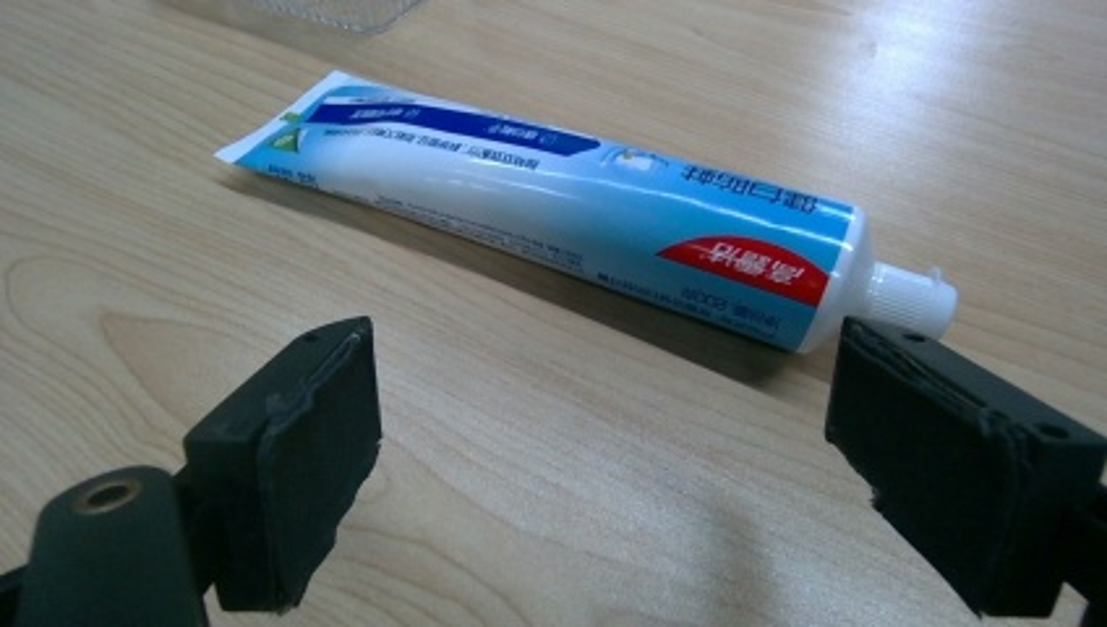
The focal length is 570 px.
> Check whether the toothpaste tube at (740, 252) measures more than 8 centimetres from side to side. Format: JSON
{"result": false}
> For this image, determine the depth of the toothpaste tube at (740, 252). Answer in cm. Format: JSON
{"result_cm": 13.0}
